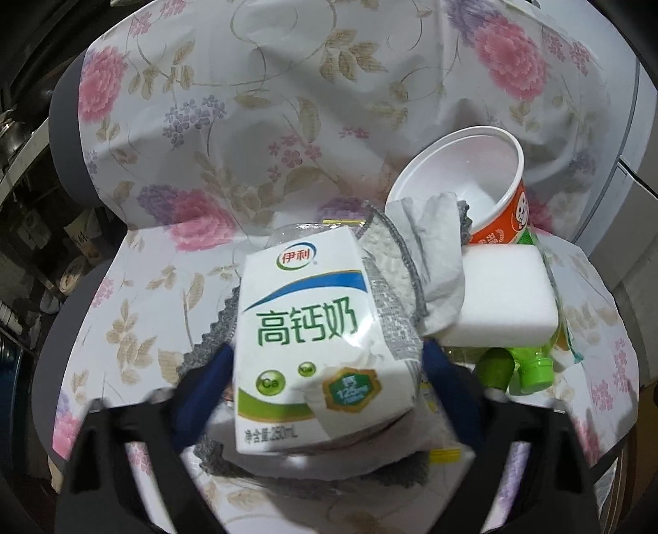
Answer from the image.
Prompt: what is distance of the surface at (296, 245) to the camera
Response: 13.7 centimeters

Prompt: Report the depth value at the surface at (231, 232).
Response: 30.5 centimeters

Prompt: Estimate the camera's range to the surface at (245, 239).
Response: 29.9 centimeters

